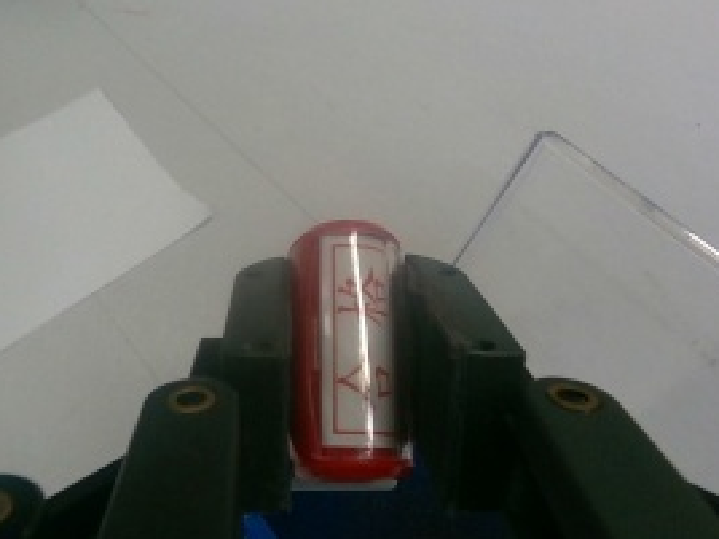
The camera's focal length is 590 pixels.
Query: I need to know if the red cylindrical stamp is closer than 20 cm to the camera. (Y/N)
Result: Y.
